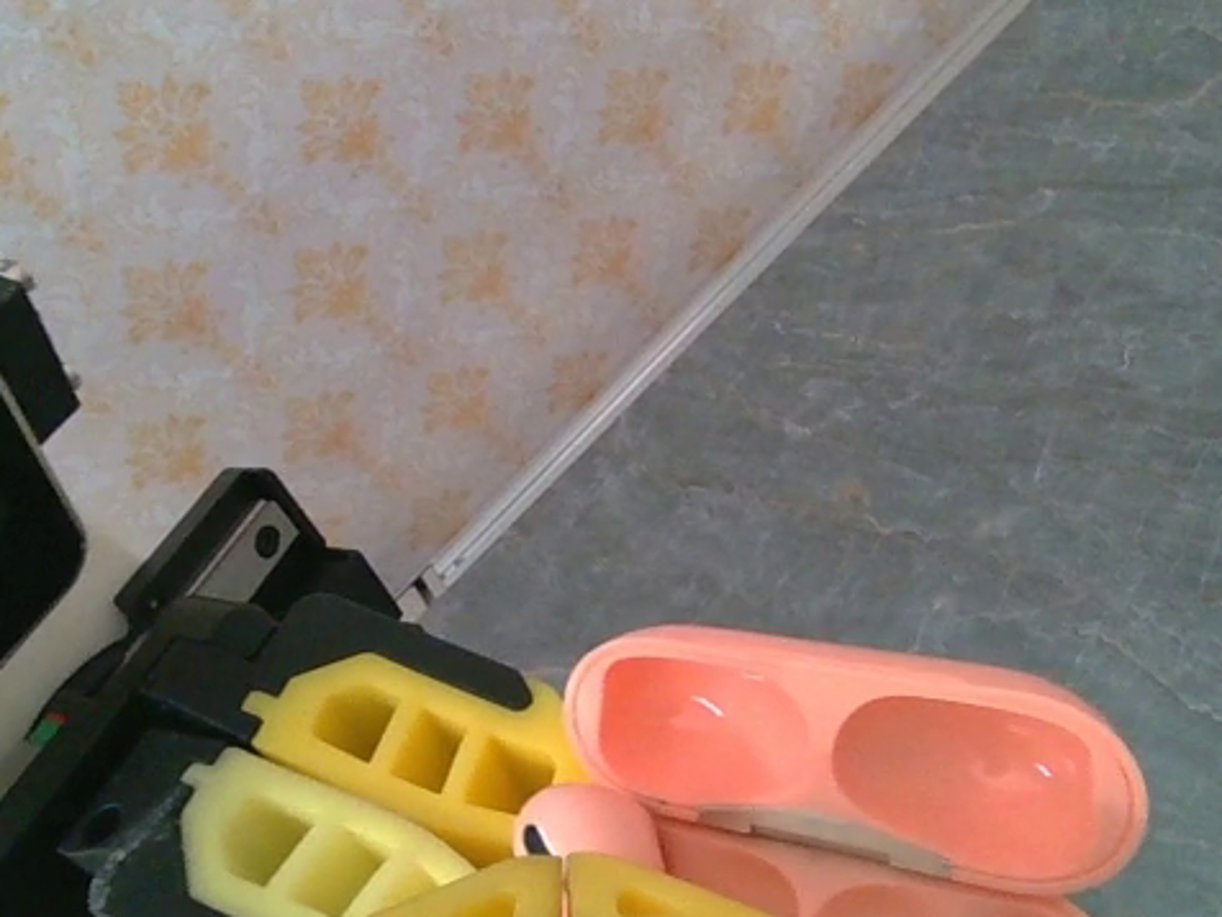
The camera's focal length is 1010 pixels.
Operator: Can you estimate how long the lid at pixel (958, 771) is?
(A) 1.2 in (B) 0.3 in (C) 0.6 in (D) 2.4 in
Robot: D
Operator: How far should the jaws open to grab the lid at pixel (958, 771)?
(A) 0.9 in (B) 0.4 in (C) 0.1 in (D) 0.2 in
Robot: A
